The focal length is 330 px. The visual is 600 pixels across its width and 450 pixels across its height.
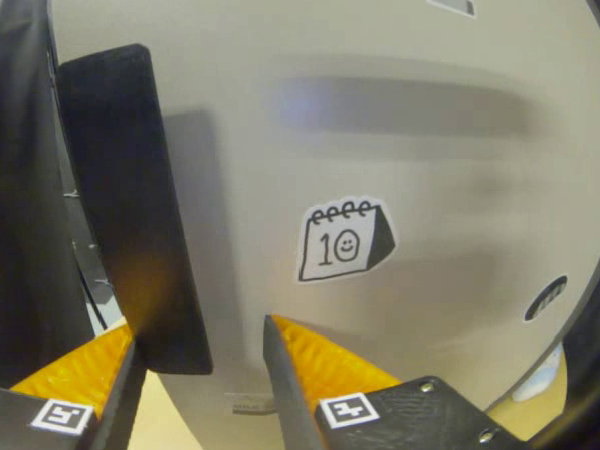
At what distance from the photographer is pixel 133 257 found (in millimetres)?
106

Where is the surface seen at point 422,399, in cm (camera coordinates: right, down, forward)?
(4.2, 6.0, 8.2)

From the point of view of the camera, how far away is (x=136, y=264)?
10.7 centimetres

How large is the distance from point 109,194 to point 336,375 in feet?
0.358

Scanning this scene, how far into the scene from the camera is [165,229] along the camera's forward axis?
0.104 m

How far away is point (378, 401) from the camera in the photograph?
8.4 cm

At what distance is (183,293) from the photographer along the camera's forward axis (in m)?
0.117

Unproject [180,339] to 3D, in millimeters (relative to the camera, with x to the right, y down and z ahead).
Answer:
(-48, 57, 127)

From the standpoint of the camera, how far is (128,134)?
8.8cm

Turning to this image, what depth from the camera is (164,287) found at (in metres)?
0.114

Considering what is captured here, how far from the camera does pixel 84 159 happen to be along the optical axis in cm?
8.7

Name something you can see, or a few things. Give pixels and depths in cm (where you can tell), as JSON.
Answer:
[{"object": "calendar sticker", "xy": [346, 240]}, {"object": "tall black handle", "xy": [130, 203], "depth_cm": 9.7}, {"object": "white cabinet door", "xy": [361, 72]}]
